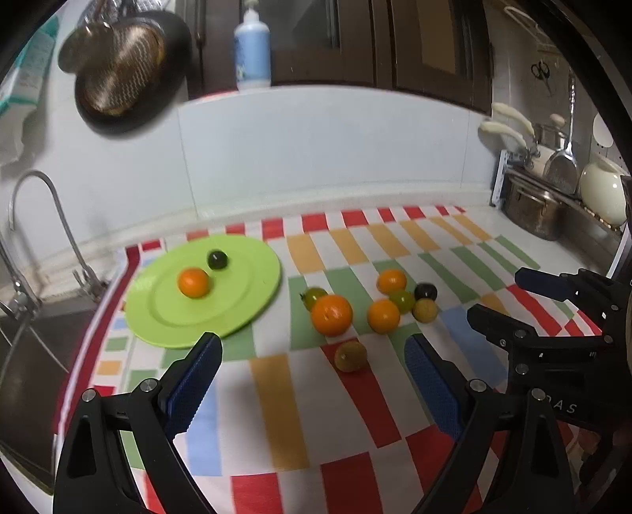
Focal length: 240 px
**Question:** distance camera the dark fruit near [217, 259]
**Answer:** 0.314 m

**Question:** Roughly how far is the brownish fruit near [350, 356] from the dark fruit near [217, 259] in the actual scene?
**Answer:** 0.220 m

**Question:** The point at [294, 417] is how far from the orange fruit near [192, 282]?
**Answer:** 0.188 m

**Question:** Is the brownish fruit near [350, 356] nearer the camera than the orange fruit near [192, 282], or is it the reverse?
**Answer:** The brownish fruit

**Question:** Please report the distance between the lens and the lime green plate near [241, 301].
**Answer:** 0.267 m

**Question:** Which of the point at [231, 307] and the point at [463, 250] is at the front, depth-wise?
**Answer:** The point at [231, 307]

